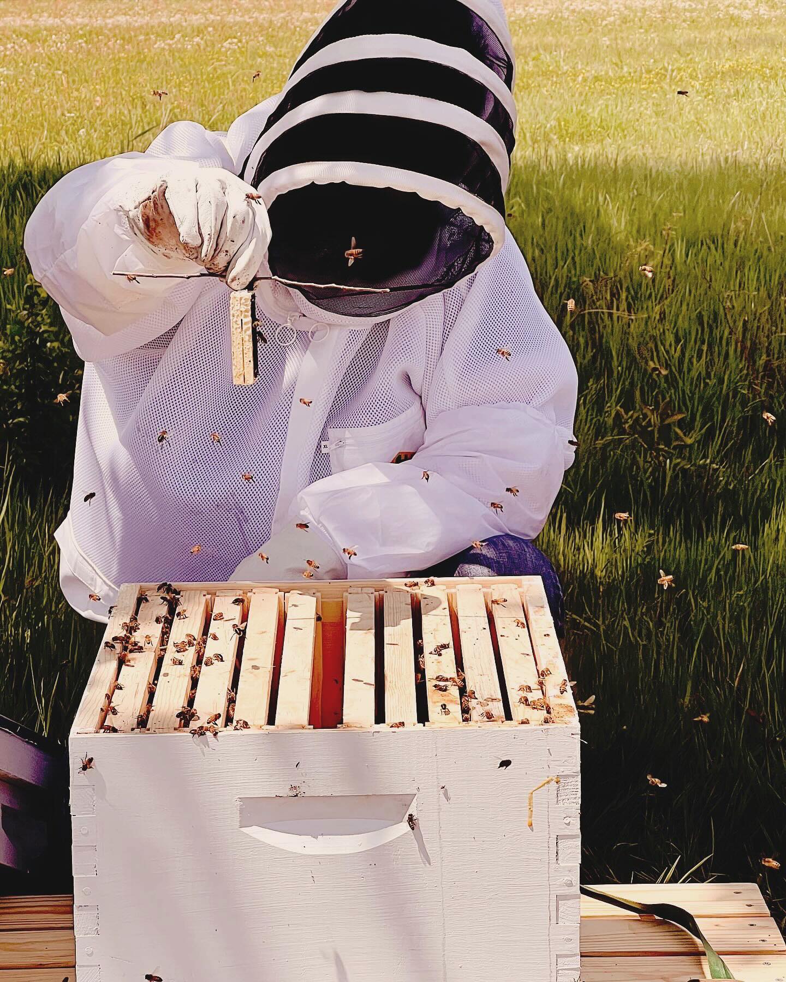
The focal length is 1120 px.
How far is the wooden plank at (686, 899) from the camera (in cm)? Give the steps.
Edges: (581, 901), (765, 900)
True span ≈ 29.0 cm
Apparent span = √((765 − 581)² + (901 − 900)²) = 184 px
Depth = focal length × true span / apparent span = 1120 × 29.0 / 184 = 176.5 cm
